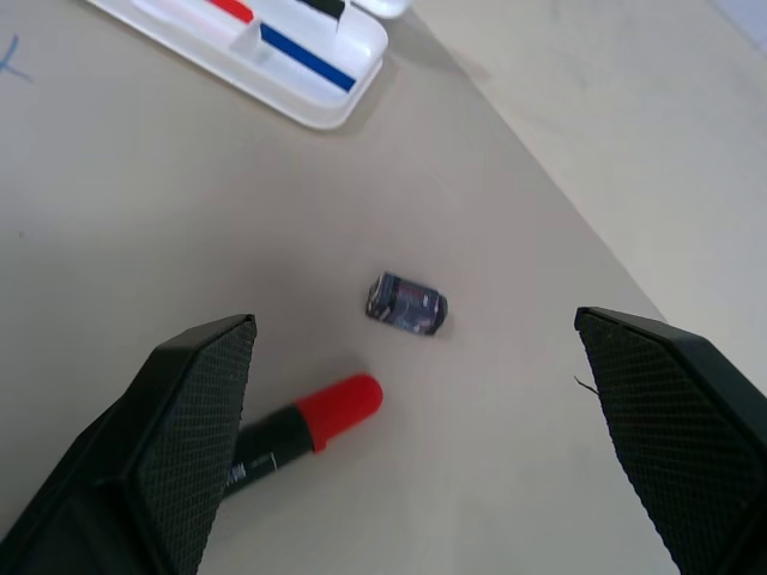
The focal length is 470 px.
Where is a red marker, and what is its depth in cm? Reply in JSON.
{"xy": [296, 430], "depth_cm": 16.4}
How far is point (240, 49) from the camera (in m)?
0.23
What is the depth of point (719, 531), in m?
0.06
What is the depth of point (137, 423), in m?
0.06
